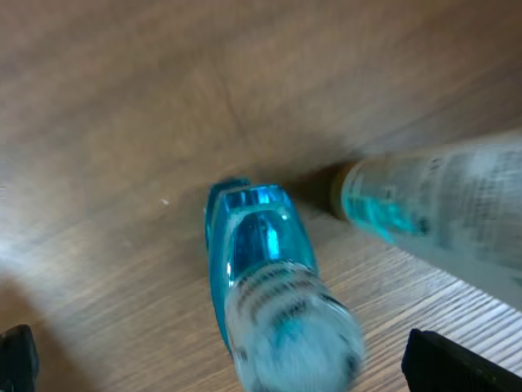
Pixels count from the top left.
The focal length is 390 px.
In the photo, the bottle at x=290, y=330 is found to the right of the gripper.
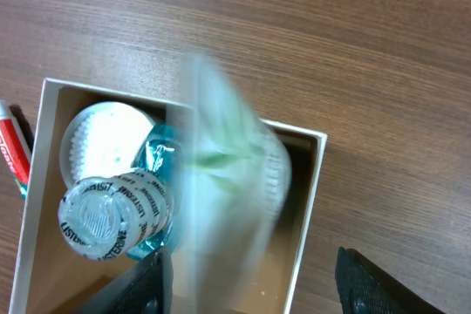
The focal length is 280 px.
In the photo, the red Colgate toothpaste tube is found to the left of the gripper.
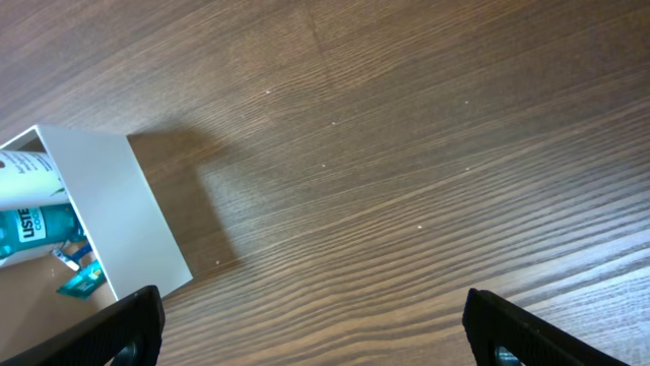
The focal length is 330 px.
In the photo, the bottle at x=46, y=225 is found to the left of the gripper.
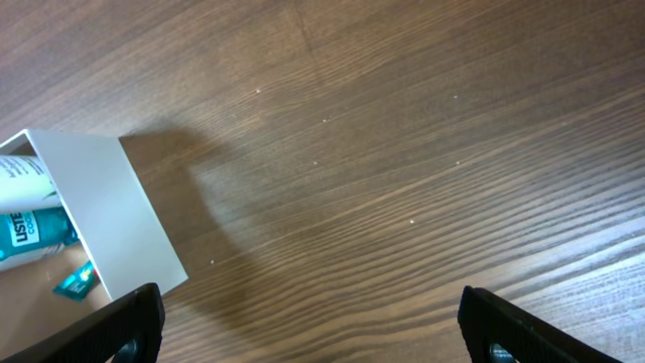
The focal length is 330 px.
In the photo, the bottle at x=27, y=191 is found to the left of the gripper.
